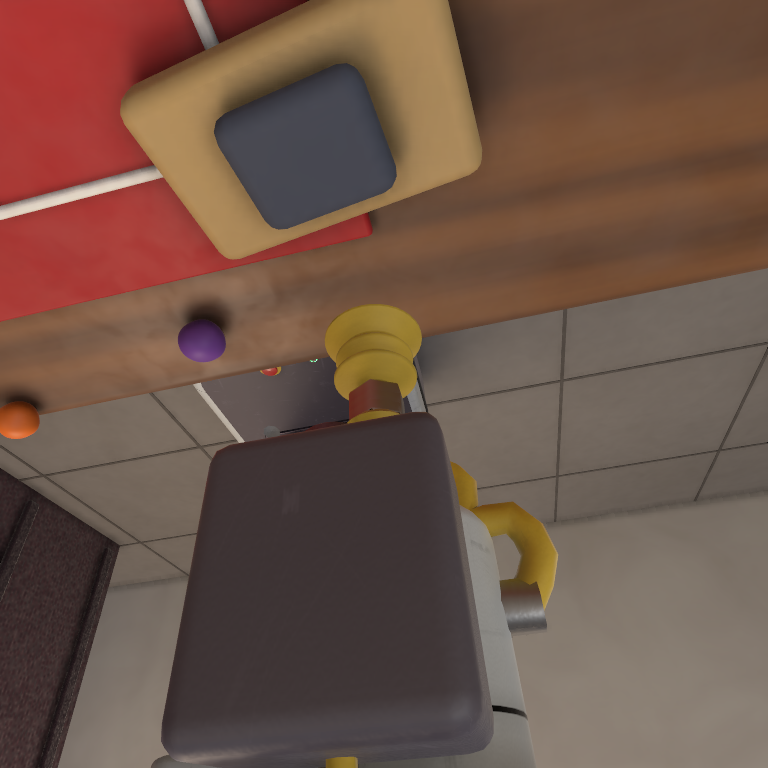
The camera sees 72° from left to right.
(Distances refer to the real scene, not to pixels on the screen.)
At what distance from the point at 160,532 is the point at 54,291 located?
2218mm

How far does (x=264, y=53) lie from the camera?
0.185 metres

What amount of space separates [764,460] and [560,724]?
4.184 feet

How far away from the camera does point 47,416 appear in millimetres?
1610

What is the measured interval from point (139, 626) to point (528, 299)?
2807 millimetres

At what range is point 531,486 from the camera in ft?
6.944

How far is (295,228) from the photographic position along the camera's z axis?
0.239 m

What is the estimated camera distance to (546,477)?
2.063 m

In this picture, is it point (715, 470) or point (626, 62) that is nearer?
point (626, 62)

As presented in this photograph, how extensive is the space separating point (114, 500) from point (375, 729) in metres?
2.268

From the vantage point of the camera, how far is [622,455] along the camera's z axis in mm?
1971

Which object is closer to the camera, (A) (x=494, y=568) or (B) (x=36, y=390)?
(A) (x=494, y=568)

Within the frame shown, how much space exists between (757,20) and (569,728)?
2.244m

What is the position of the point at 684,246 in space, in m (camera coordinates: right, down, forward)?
(0.169, -0.077, 0.295)

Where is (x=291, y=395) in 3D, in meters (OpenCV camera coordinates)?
(-0.212, 0.026, 1.204)

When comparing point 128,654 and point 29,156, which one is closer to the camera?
point 29,156

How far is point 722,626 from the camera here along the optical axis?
1.984 m

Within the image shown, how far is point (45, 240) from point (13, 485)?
1994 mm

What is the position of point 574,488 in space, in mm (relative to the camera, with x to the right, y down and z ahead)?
(780, 428, 2149)

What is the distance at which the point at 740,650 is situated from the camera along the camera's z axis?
1.925 metres

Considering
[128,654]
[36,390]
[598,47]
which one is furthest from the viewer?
[128,654]

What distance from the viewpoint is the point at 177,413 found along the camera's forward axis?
1.633 metres

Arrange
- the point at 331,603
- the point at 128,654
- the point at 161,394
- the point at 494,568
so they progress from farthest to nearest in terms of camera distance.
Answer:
the point at 128,654 > the point at 161,394 > the point at 494,568 > the point at 331,603
